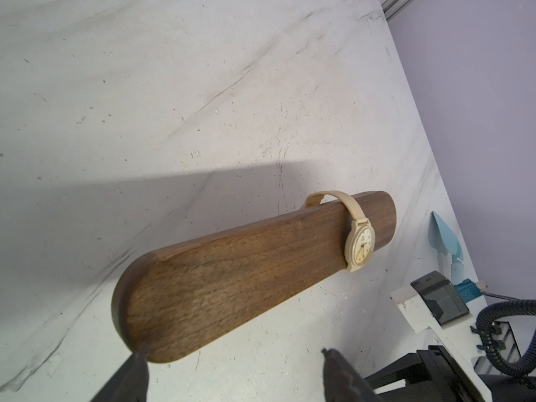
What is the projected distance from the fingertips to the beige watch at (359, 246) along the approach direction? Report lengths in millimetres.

111 millimetres

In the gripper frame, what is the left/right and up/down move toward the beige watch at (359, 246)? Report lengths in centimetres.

right 9.2 centimetres, then down 2.7 centimetres

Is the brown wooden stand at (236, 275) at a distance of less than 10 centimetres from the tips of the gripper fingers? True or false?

true

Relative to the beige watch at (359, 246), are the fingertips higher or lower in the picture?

lower

